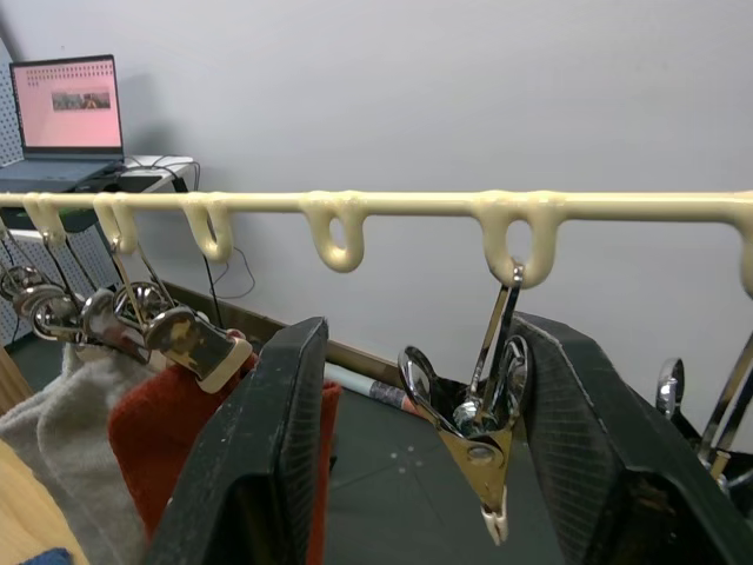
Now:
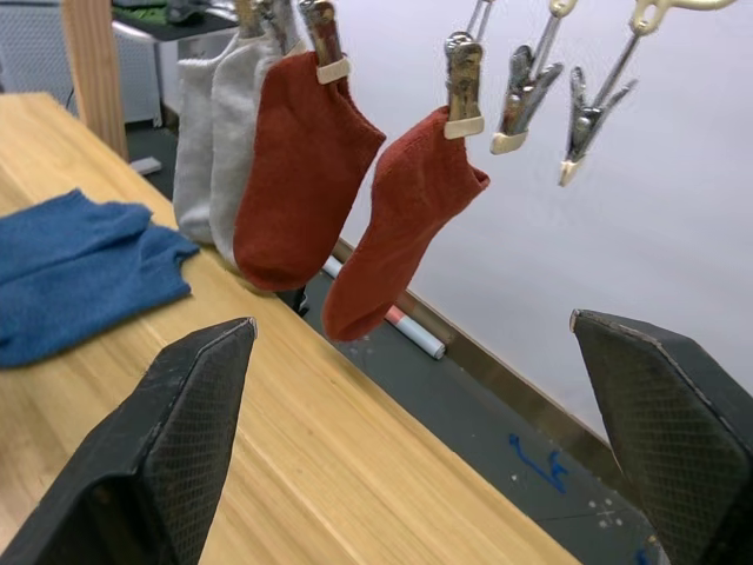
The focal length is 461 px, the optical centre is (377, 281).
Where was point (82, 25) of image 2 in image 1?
out of view
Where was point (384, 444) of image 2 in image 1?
out of view
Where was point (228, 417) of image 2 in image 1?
on the gripper
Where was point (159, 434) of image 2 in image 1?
on the gripper
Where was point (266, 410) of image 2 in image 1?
out of view
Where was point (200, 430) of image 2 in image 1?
on the gripper
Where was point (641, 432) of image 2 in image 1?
on the gripper
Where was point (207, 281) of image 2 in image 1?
out of view
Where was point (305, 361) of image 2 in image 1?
out of view
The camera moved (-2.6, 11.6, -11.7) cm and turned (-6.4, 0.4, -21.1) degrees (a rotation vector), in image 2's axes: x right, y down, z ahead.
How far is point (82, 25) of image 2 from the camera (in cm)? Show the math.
In image 1: out of view, so can't triangulate
Depth by eye ≈ 48.6 cm
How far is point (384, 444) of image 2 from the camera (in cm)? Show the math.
In image 1: out of view, so can't triangulate
Depth by eye ≈ 30.1 cm
